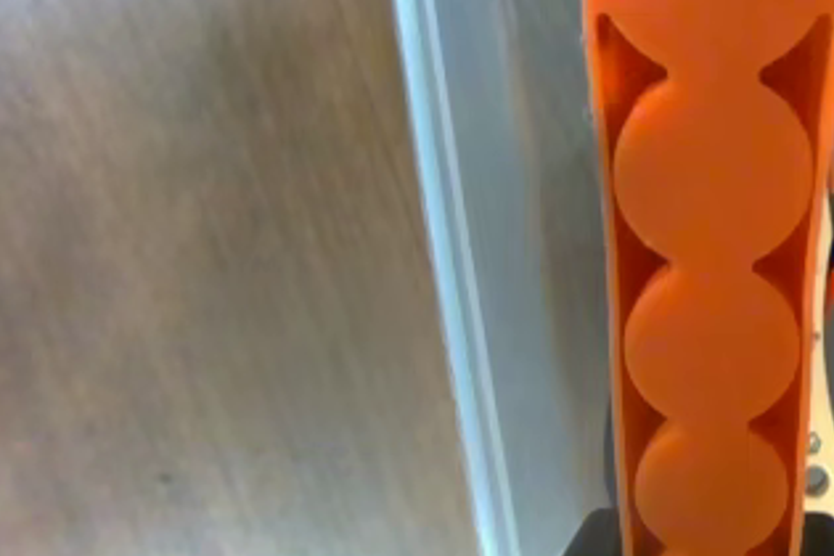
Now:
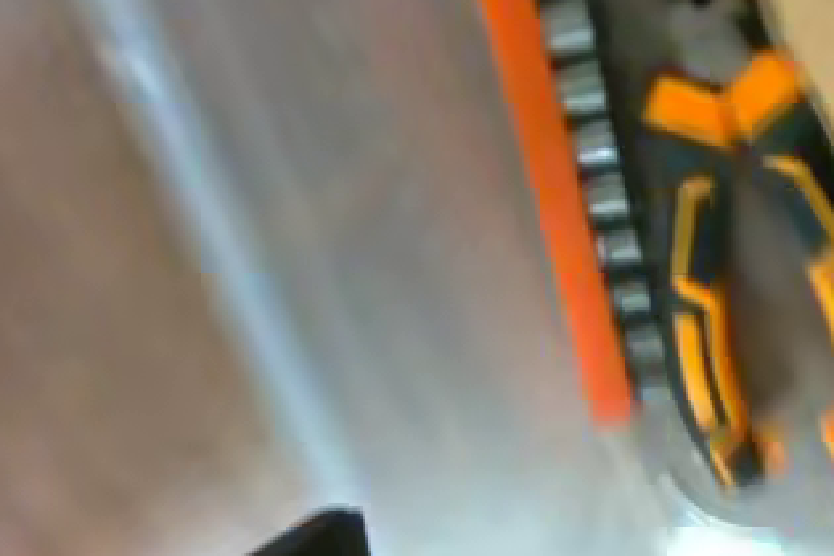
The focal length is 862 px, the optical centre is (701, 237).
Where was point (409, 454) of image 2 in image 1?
[342, 515]
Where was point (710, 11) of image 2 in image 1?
hidden
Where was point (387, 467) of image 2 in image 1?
[320, 523]
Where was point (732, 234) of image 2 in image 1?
hidden
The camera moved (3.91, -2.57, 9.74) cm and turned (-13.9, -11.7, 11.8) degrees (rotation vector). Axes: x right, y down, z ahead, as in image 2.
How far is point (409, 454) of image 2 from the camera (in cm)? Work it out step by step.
In image 1: (342, 515)
Lens distortion: small
Without the rotation = (342, 515) rotated by (13.9, 11.7, -11.8) degrees = (584, 332)
Parallax in x = 584 - 409 = 175 px
Pixels from centre = 584 - 701 = -117 px
Depth = (focal length * move right - pixels from centre * move ahead) / parallax = (862 * 3.91 - (-117) * 9.74) / 175 = (3370.42 - (-1139.58)) / 175 = 4510 / 175 = 25.8 cm
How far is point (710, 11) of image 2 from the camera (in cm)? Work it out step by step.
In image 1: hidden, so can't triangulate
Depth by eye: about 20.6 cm
